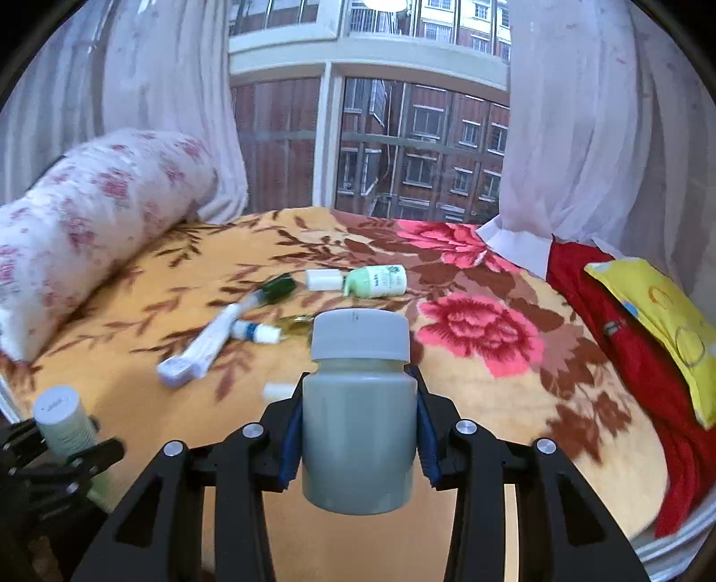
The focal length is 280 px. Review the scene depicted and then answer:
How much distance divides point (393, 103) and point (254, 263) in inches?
21.37

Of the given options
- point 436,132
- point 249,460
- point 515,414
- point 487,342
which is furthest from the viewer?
point 436,132

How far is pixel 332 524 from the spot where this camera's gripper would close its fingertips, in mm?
107

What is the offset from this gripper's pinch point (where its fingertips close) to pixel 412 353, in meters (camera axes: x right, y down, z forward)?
(0.063, 0.016, 0.197)

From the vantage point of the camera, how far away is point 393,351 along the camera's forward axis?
0.083m

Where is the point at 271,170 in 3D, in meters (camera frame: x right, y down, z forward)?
(-0.256, -0.409, 0.701)

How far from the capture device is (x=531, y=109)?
34.9 cm

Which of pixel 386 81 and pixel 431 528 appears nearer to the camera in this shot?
pixel 431 528

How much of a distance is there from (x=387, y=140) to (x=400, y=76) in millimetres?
205

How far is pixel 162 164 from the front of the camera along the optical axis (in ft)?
1.366

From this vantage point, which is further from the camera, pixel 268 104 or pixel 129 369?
pixel 268 104

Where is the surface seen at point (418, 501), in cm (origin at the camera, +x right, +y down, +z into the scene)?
(4.2, 13.5, 15.7)

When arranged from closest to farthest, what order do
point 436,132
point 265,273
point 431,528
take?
point 431,528, point 265,273, point 436,132

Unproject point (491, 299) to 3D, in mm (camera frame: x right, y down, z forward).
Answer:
(225, -20, 434)

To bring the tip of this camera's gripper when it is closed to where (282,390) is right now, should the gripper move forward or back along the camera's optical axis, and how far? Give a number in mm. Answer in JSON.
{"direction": "forward", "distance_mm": 112}

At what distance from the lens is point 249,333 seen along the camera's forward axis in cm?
31.1

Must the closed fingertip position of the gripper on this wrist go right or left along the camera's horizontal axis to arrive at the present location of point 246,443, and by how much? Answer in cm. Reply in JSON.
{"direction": "left", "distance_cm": 3.4}

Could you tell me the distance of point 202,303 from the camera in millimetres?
350

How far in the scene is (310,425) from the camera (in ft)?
0.269

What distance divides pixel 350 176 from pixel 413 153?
185 millimetres

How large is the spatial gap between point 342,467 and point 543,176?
62.2 centimetres

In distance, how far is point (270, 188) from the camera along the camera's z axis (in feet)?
2.386

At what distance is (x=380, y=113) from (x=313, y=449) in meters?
0.759

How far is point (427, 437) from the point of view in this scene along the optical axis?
0.258 feet

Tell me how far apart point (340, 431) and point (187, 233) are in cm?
65.9

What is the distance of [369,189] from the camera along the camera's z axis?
0.725 meters

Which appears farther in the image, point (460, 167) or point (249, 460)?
point (460, 167)
